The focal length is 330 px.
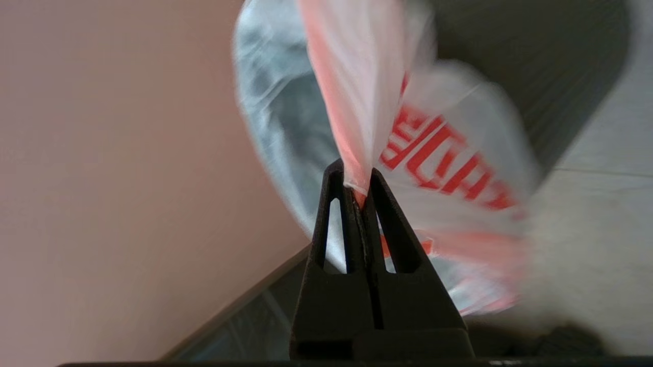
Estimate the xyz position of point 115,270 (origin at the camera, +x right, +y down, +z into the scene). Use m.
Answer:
(-0.373, 0.155, 0.573)

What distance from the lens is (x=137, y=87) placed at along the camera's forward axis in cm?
55.4

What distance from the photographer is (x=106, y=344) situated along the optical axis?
0.587 metres

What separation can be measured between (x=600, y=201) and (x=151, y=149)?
676 mm

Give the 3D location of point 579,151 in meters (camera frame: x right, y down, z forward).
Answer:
(0.283, -0.036, 0.358)

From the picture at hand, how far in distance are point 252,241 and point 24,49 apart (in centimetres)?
49.3

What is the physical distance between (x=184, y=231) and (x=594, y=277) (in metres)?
0.672

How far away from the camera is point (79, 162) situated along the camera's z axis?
52.3cm

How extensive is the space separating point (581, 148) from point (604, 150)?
0.021 meters

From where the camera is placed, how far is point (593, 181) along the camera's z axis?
14.26 inches

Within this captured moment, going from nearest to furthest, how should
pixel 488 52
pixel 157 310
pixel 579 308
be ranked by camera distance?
pixel 488 52 → pixel 579 308 → pixel 157 310

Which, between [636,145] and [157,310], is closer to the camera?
[636,145]

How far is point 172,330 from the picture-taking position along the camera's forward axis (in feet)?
2.130

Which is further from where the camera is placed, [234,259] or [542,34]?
[234,259]

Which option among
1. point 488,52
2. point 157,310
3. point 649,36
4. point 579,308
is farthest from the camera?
point 157,310

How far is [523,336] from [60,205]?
825 millimetres

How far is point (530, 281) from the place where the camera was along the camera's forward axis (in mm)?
507

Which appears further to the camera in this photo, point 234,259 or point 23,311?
point 234,259

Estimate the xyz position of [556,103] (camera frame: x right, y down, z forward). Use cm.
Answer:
(24.3, -8.5, 33.8)

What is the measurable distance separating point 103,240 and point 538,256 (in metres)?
0.699

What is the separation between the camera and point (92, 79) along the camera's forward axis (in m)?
0.517

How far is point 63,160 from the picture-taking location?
0.510 metres

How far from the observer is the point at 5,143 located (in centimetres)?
47.1
